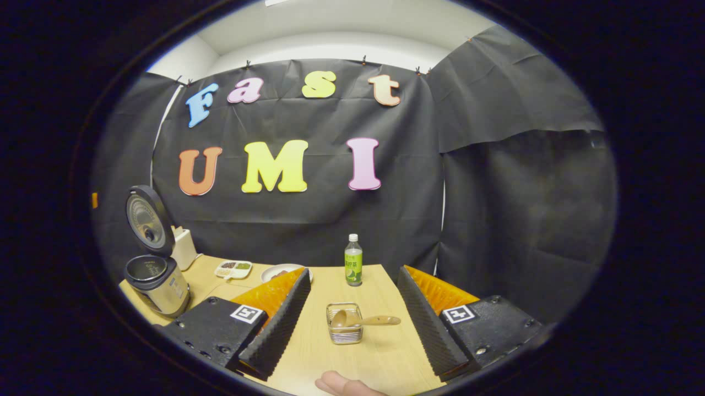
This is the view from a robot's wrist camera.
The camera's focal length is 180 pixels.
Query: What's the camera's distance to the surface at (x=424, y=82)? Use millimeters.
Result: Approximately 927 mm.
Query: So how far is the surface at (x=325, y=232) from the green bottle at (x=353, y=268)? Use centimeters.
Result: They're about 37.5 cm apart.
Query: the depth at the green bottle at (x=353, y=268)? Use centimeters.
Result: The camera is 59.6 cm from the green bottle at (x=353, y=268).
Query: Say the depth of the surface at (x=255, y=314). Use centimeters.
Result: 6.0 cm.
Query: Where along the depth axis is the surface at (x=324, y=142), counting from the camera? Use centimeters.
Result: 90.6 cm or so.
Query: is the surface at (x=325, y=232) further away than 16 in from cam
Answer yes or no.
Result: Yes.
